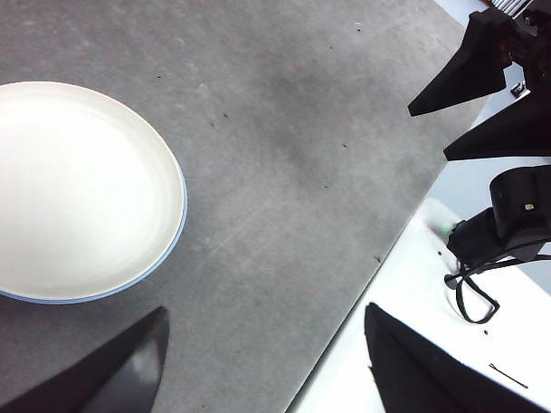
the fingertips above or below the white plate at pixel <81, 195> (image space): Below.
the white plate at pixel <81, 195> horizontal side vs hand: Left.
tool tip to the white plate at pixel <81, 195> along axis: 23.6 centimeters.
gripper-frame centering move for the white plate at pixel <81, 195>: 16.2 centimeters to the left / 3.5 centimeters down.
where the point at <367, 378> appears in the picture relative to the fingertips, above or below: Below.
